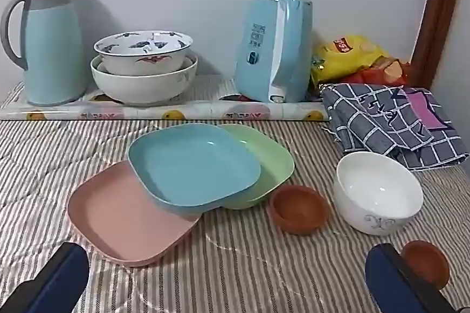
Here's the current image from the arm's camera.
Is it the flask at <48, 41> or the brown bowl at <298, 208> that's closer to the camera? Looks like the brown bowl.
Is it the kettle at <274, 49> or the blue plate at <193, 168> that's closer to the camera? Looks like the blue plate.
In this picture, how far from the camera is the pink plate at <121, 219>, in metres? That's 0.367 metres.
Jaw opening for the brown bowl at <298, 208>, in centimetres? About 7.2 centimetres across.
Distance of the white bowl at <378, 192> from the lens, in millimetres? Somewhere near 415 millimetres.
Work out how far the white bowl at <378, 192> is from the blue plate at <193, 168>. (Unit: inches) Approximately 9.8 inches.
